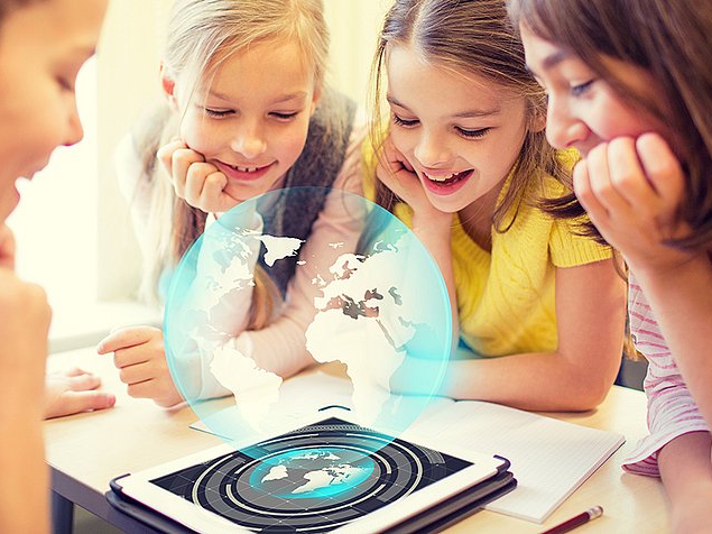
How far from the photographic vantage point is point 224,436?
40.9 inches

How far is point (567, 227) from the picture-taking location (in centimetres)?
131

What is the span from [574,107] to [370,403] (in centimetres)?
40

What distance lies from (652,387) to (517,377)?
0.68ft

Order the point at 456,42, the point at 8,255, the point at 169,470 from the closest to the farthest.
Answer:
1. the point at 8,255
2. the point at 169,470
3. the point at 456,42

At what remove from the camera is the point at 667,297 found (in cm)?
86

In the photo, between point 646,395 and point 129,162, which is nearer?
point 646,395

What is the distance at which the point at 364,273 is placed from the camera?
96cm

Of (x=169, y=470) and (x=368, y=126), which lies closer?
(x=169, y=470)

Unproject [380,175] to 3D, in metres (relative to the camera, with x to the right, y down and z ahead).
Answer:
(0.04, -0.14, 1.37)

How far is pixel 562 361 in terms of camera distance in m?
1.26

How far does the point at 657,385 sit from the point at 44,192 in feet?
5.46

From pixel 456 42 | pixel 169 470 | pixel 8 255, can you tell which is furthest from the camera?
pixel 456 42

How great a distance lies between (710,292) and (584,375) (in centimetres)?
41

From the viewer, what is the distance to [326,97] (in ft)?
4.70

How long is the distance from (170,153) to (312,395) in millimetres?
456

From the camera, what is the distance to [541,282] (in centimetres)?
139

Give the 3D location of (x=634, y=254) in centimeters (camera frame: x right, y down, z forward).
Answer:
(26, -1, 85)

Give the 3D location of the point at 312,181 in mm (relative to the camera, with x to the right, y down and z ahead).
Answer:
(-69, -134, 1371)

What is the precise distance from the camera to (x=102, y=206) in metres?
2.30

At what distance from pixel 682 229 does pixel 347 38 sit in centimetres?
222

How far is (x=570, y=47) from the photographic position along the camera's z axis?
80 cm
